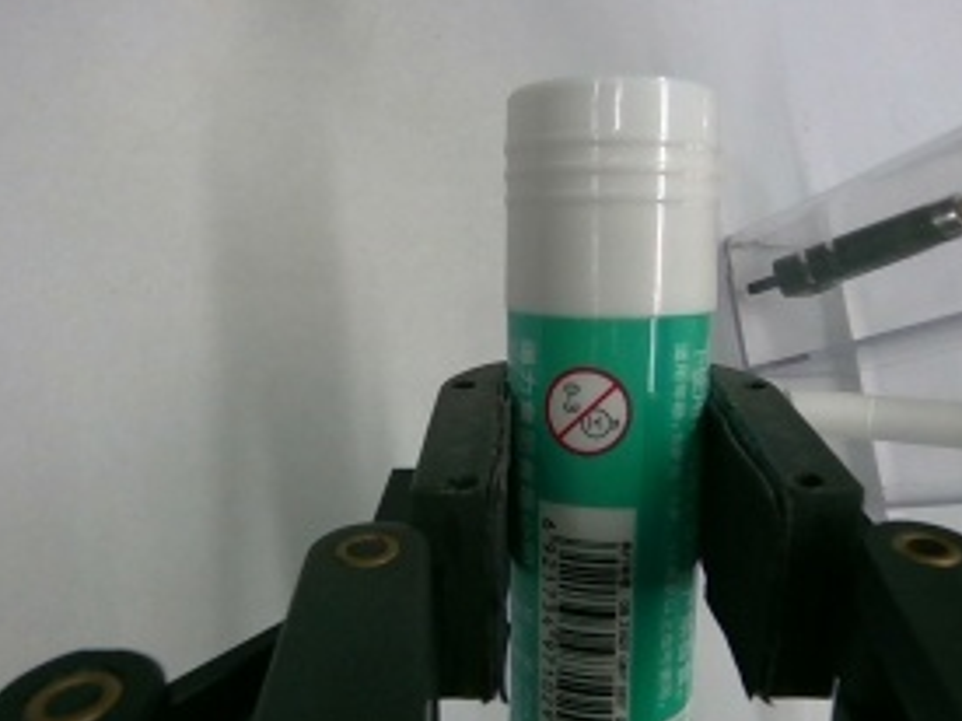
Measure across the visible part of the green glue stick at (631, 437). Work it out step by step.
True size ~ 2.0 cm
Opposite edges: (515, 437), (697, 437)
Size in pixels = 697 - 515 = 182 px
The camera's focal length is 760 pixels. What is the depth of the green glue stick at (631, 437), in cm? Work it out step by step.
Depth = focal length * true size / size in pixels = 760 * 2.0 / 182 = 8.4 cm
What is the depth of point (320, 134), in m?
0.164
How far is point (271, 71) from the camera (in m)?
0.161
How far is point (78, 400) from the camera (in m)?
0.129
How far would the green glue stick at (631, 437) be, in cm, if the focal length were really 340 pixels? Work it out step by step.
Depth = focal length * true size / size in pixels = 340 * 2.0 / 182 = 3.7 cm
